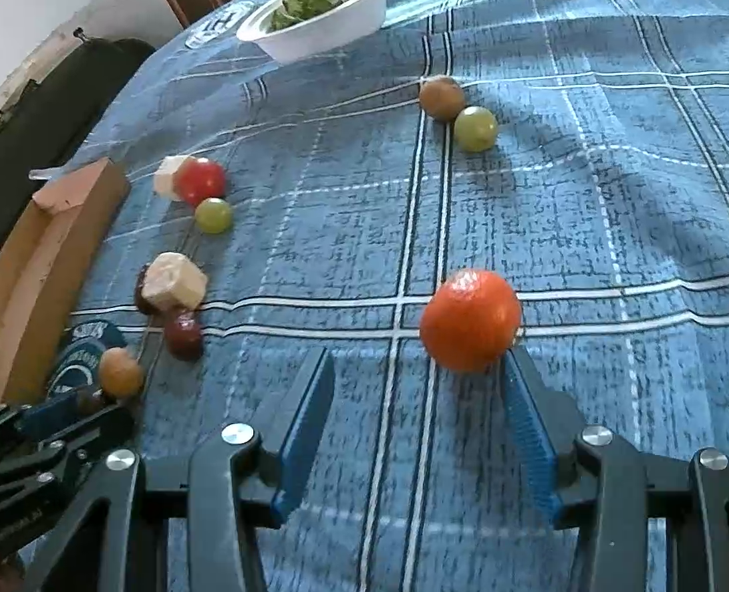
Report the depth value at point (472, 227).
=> 0.168 m
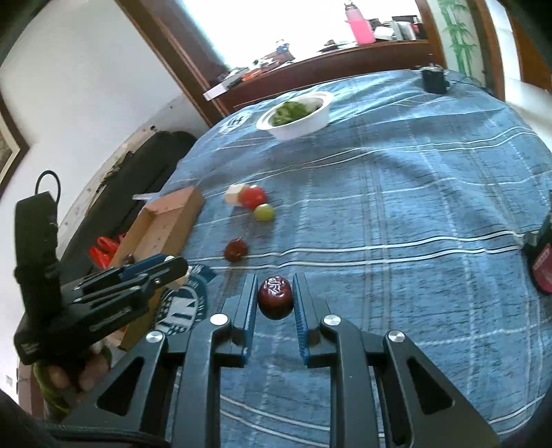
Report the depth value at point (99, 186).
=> 1.047 m
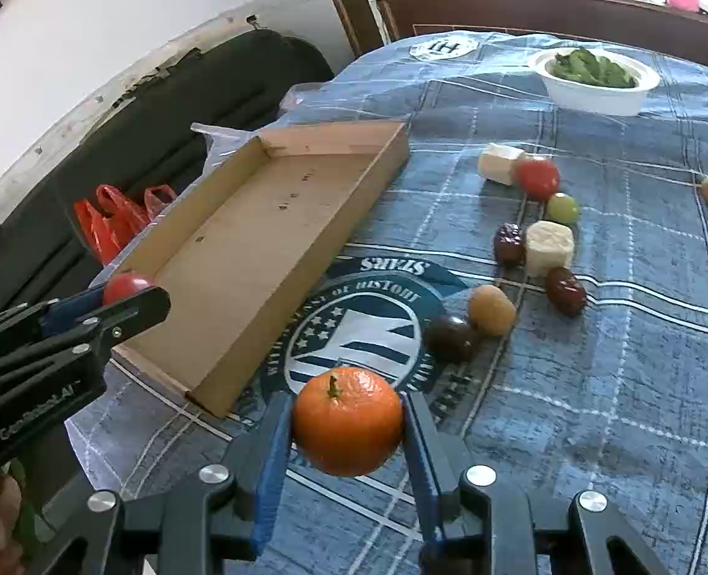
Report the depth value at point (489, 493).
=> 0.066 m
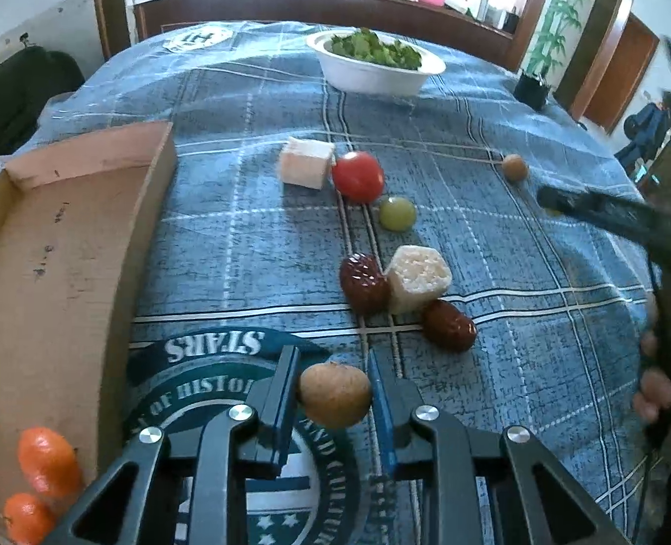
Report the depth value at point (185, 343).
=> 0.132 m
